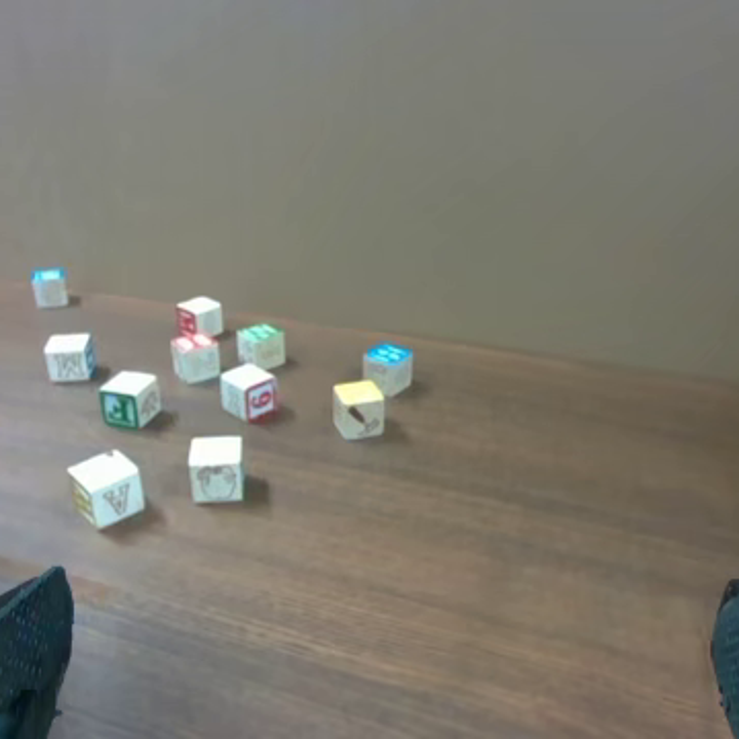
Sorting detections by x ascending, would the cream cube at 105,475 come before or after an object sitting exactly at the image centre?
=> Before.
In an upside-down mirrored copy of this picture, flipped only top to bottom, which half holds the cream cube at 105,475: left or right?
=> Left.
